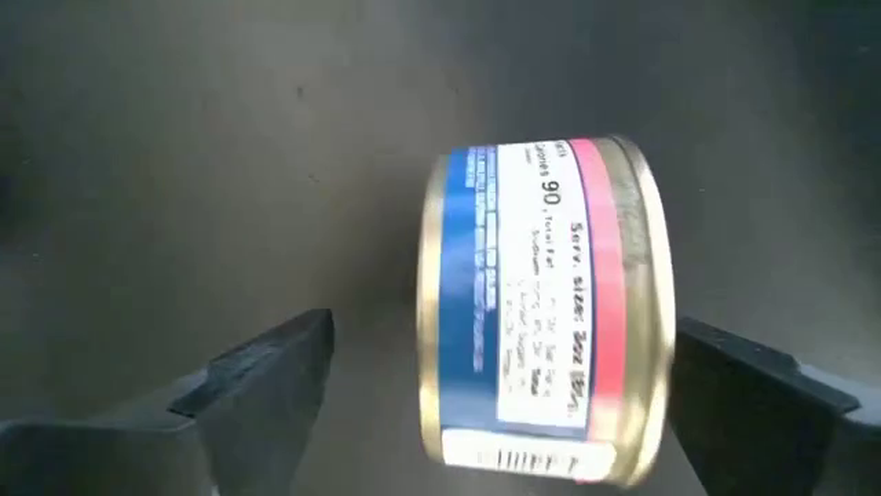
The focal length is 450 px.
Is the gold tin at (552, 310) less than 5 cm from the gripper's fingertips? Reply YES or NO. YES
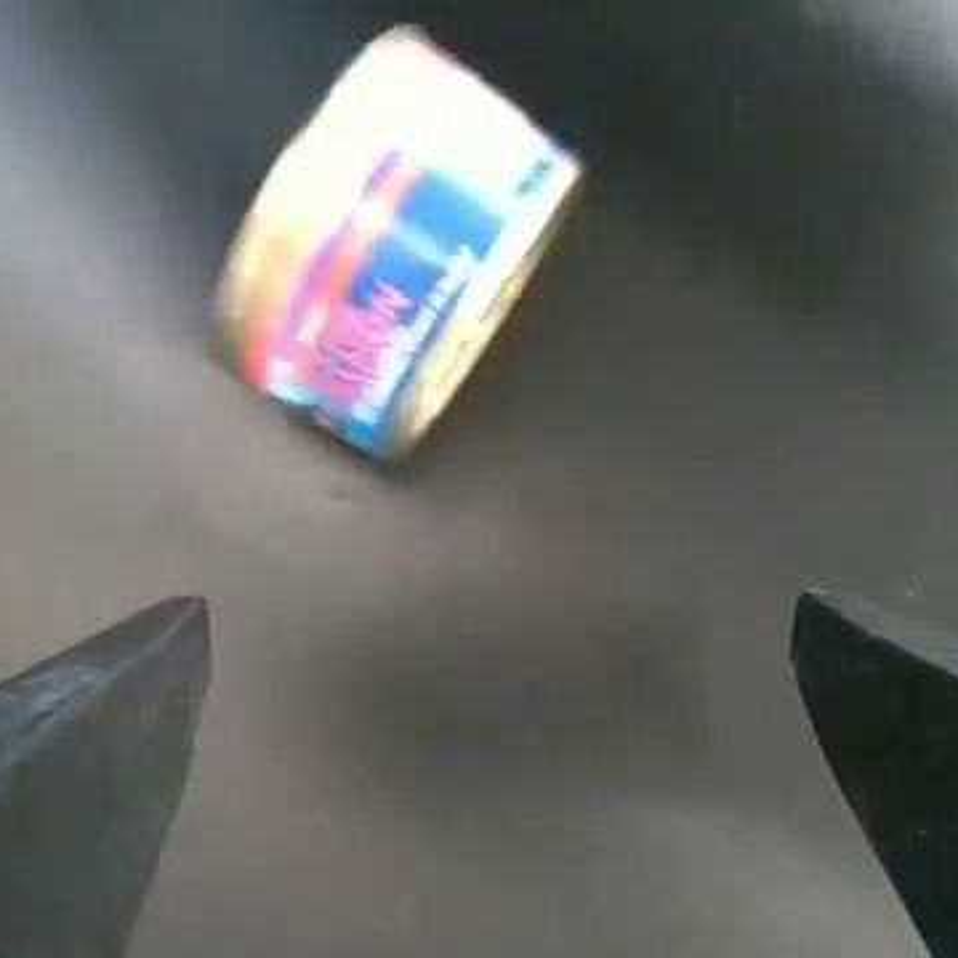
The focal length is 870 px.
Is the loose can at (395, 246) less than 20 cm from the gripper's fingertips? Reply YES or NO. YES
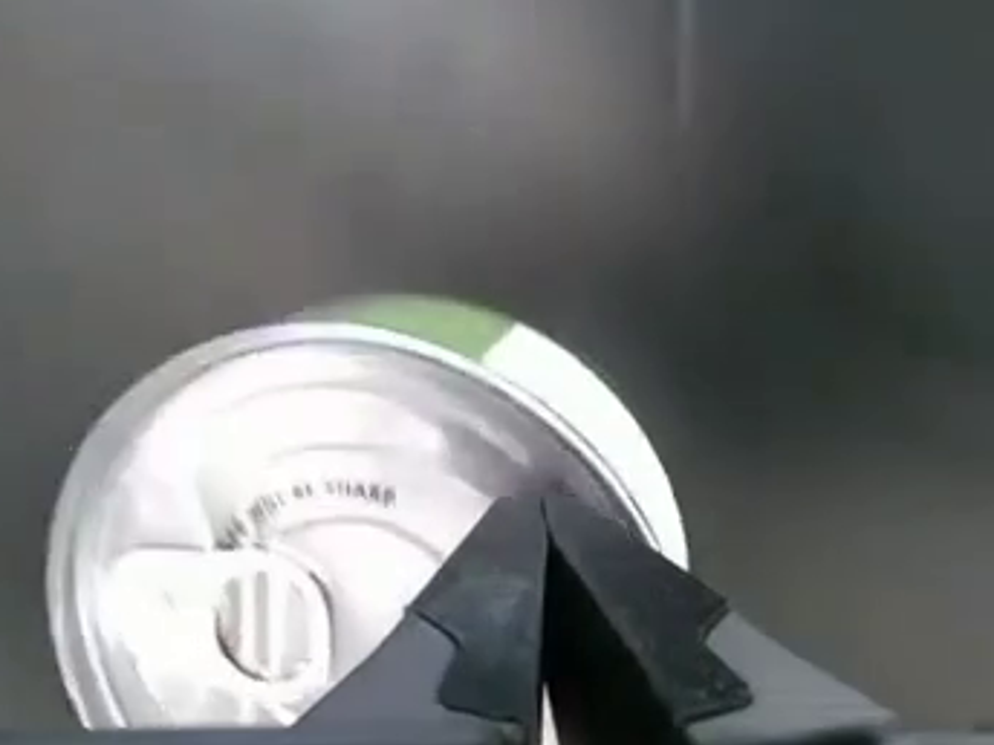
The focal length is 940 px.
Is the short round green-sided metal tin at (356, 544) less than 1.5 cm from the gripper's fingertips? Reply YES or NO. NO
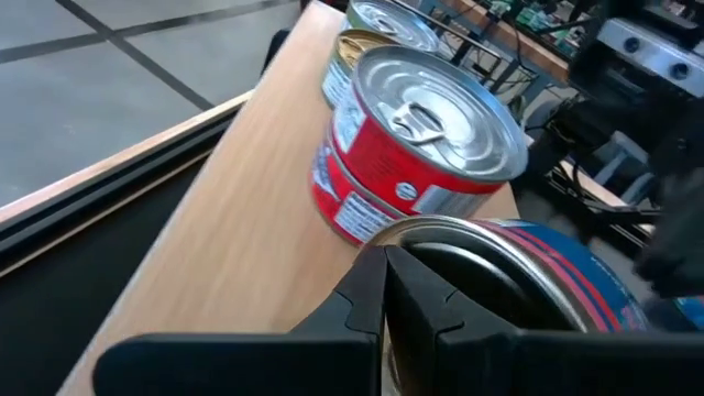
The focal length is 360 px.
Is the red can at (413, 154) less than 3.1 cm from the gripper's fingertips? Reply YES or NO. NO
